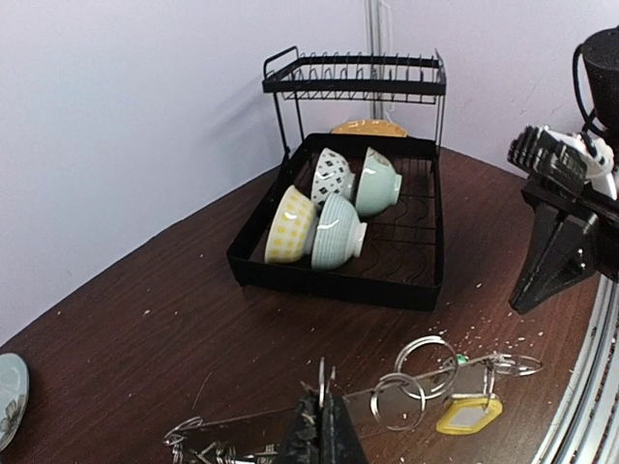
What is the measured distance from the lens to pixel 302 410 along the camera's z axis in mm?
80

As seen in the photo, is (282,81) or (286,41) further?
(286,41)

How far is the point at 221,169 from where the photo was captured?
65.0cm

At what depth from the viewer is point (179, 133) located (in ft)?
1.81

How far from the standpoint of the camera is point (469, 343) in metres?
0.37

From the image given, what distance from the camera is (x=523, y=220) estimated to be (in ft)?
1.72

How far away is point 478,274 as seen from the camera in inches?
17.62

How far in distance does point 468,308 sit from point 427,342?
8.3 centimetres

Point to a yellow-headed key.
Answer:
(469, 417)

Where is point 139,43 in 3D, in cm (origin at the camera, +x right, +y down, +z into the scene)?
(-29.9, -33.1, 41.9)

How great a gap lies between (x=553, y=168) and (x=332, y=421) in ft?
0.52

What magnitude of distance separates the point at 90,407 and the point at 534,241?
0.54 metres

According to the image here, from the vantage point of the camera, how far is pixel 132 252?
0.57m

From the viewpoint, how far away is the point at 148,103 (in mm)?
482

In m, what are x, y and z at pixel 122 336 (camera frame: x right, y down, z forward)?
(-0.301, 0.145, 0.422)

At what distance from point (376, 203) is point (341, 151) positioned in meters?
0.27

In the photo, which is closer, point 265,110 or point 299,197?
point 299,197

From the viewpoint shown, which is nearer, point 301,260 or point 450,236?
point 301,260

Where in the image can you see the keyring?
[398,402]
